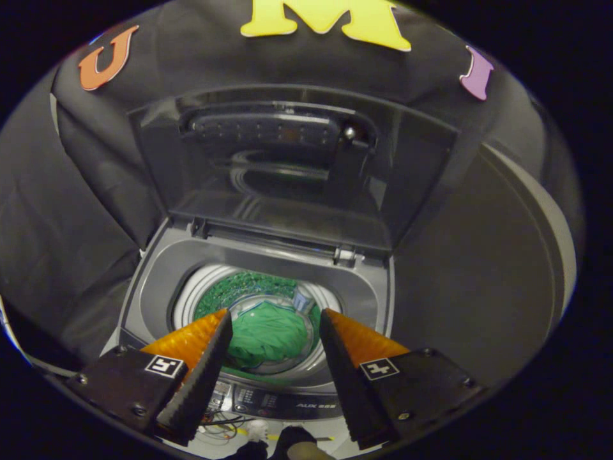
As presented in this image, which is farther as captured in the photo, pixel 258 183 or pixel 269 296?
pixel 269 296

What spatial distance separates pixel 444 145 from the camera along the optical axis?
15.4cm

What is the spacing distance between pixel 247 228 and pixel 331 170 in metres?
0.150

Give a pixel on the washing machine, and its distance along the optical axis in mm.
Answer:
[152,287], 231 mm

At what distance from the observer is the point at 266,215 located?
0.874 feet

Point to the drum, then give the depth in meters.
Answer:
[187,296], 0.285 meters

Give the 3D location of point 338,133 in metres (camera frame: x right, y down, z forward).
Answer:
(0.031, -0.099, 0.164)

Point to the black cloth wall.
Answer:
[59, 211]

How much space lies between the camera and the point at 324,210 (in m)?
0.251

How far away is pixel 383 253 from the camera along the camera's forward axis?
0.931 feet

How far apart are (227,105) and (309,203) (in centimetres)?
15.6

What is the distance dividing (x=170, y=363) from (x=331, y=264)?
24.4 centimetres

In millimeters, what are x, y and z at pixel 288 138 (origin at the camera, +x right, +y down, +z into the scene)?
(-14, -98, 174)

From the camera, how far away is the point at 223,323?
11.8 centimetres

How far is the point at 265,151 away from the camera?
19.0cm

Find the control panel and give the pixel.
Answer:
(277, 403)

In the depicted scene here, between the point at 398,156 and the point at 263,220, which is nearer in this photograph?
the point at 398,156

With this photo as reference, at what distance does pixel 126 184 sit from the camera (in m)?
0.575

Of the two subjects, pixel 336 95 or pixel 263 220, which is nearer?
pixel 336 95

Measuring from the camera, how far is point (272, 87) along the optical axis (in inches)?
5.25

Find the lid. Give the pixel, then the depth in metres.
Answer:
(282, 172), 0.210 metres

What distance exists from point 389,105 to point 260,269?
297 millimetres
